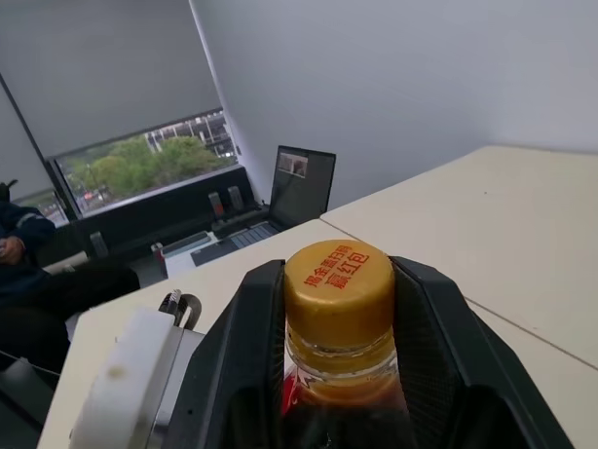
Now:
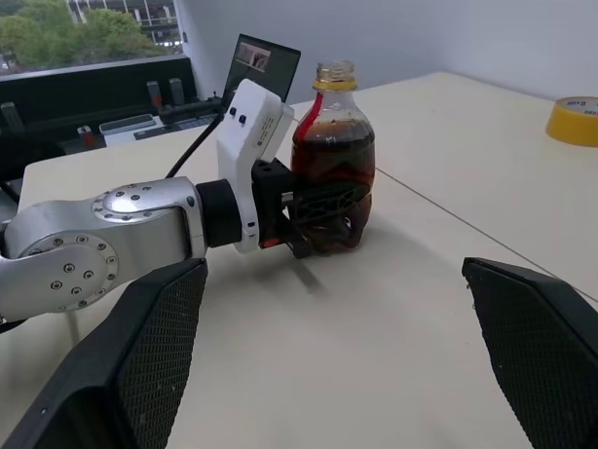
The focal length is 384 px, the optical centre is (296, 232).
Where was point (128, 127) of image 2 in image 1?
[185, 247]
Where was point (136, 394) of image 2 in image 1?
on the gripper
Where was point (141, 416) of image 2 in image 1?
on the gripper
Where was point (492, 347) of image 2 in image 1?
on the gripper
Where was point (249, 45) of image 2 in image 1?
[288, 154]
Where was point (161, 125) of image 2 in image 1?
[215, 240]
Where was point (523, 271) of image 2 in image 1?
on the gripper
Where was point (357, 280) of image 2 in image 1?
hidden
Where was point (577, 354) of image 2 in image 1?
on the gripper
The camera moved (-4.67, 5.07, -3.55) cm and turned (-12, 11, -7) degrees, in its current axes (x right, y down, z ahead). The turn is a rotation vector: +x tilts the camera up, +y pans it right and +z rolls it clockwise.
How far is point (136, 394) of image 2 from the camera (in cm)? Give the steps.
In image 1: it moves with the camera, so can't triangulate
Depth by eye ~ 6.2 cm
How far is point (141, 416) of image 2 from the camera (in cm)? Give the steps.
In image 1: it moves with the camera, so can't triangulate
Depth by eye ~ 6.3 cm
